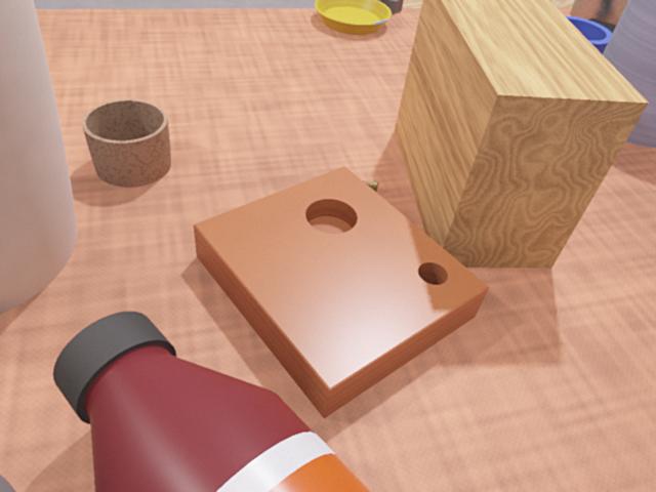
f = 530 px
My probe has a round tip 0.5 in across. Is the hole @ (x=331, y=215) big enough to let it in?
yes
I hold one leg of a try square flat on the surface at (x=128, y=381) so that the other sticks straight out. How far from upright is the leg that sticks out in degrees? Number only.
26
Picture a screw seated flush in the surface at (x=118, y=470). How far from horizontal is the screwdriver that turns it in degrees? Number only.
44
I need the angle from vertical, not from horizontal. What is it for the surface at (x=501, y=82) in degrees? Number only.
90
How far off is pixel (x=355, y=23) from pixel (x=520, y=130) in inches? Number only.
10.1
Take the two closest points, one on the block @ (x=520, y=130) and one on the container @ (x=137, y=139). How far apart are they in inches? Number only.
4.6
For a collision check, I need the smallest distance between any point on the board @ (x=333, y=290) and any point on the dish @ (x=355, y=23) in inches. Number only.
7.1
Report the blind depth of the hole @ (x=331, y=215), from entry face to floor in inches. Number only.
0.4
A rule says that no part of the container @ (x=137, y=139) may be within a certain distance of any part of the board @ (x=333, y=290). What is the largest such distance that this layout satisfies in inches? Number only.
2.0
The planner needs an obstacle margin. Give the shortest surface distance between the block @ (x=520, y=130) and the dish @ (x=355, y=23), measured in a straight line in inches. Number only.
4.7
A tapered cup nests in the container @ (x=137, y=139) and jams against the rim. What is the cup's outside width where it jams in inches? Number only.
1.3
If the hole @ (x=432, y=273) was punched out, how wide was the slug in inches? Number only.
0.5
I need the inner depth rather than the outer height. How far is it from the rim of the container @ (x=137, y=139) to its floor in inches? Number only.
0.9
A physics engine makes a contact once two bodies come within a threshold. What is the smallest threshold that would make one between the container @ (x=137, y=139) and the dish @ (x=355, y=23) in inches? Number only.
7.1
